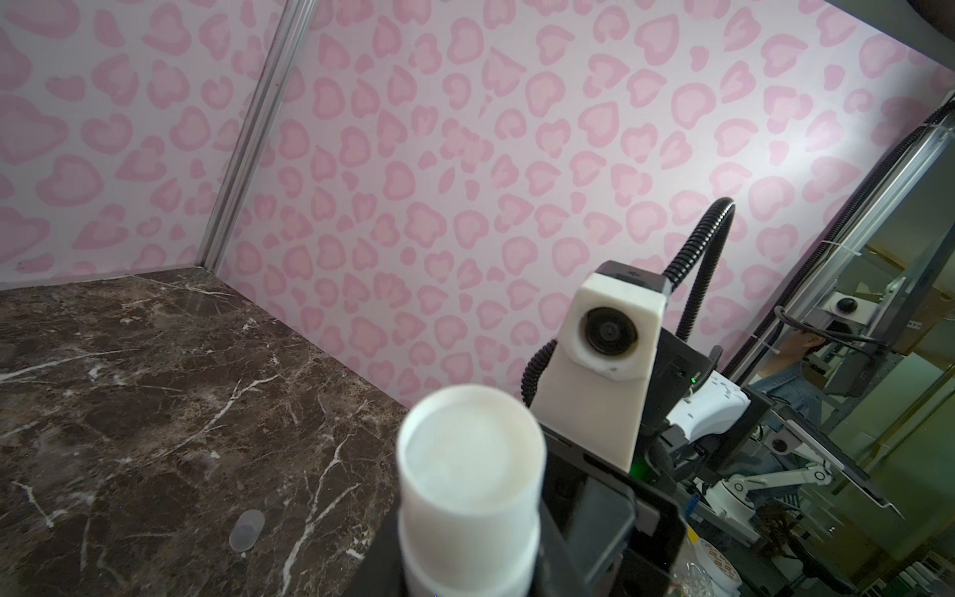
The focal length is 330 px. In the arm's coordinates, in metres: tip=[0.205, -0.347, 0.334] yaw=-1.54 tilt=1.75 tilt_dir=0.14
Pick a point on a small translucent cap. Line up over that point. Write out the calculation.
Small translucent cap: at (247, 528)
Spot straight below the gripper: below the picture
Gap right in the picture ≈ -0.045 m
Gap up in the picture ≈ -0.020 m (measured parallel to the ground, though from here the point appears above the landing spot)
Picture right, in the arm's axes = (cos(yaw), sin(yaw)) = (cos(-1.54), sin(-1.54)) = (0.031, -1.000)
Picture up, in the arm's axes = (-sin(yaw), cos(yaw)) = (1.000, 0.031)
Move = gap right · picture right + gap up · picture up = -0.045 · (0.031, -1.000) + (-0.020) · (1.000, 0.031) = (-0.021, 0.044) m
New position = tip + move = (0.205, -0.347) + (-0.021, 0.044) = (0.184, -0.303) m
Distance to move = √((-0.021)² + 0.044²) = 0.049 m
Lined up already (within 0.02 m)? 0.049 ≥ 0.02, so no
